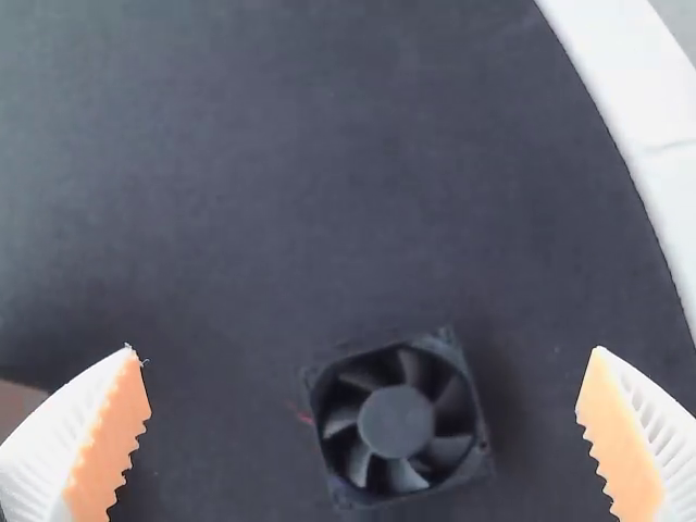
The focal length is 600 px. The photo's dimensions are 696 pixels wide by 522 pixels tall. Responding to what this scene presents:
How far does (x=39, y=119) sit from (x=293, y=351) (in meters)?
0.344

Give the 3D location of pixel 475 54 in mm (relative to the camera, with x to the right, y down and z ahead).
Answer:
(95, -174, 440)

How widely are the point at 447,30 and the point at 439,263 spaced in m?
0.205

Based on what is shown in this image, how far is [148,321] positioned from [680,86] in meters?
0.469

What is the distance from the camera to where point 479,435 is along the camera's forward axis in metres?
0.319

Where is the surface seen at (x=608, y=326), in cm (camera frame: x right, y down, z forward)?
(16.4, 3.4, 35.7)

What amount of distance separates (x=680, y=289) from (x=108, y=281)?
41.3cm

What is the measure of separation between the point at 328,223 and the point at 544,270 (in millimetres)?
147

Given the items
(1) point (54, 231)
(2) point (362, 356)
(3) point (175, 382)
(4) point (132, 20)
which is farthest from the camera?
(4) point (132, 20)

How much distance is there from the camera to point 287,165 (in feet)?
1.386

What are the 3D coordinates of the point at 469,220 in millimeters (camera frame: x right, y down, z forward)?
(75, -36, 393)

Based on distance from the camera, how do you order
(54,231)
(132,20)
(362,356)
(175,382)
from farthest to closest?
(132,20)
(54,231)
(175,382)
(362,356)

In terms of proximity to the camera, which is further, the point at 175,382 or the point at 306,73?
the point at 306,73

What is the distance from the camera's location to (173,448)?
366 millimetres

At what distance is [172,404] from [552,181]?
301 mm

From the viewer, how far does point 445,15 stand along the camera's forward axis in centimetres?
45.8

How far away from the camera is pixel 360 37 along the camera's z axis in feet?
1.503

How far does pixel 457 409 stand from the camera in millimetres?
329

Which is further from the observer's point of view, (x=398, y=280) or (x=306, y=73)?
(x=306, y=73)

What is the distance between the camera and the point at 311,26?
469mm

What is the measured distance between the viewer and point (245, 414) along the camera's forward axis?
0.368m

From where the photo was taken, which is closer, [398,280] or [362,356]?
[362,356]

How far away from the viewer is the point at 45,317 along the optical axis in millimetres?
407
